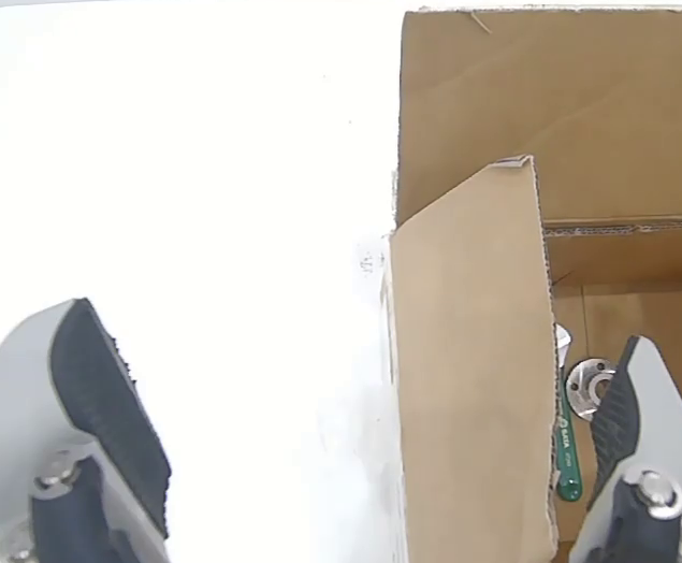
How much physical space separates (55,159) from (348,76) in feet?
0.96

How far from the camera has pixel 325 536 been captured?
1.382 feet

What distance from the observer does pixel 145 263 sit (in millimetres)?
477

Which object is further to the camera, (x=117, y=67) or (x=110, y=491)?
(x=117, y=67)

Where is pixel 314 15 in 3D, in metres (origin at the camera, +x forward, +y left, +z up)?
(0.534, 0.027, 0.269)

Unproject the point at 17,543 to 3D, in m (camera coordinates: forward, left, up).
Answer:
(0.080, 0.052, -0.042)

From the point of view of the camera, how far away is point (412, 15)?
22.6cm

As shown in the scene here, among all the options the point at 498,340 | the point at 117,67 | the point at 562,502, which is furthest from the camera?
the point at 117,67

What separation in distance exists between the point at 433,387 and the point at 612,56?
0.18m

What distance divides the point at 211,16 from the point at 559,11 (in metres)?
0.41

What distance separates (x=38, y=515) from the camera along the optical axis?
0.246 ft

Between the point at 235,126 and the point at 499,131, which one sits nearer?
the point at 499,131

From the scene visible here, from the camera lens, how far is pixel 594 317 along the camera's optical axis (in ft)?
1.49

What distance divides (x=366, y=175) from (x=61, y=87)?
0.31 metres

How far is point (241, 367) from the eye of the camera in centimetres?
45.4

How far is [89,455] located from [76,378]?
1.6cm

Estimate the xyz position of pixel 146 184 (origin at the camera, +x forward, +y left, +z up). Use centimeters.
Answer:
(49.4, 18.2, 9.1)

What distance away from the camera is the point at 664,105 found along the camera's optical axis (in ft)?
0.84

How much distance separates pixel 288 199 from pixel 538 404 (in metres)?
0.34

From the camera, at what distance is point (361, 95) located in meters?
0.51

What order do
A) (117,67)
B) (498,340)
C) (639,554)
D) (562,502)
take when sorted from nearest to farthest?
(639,554), (498,340), (562,502), (117,67)

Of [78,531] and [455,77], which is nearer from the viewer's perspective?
[78,531]

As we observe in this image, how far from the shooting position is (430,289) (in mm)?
276
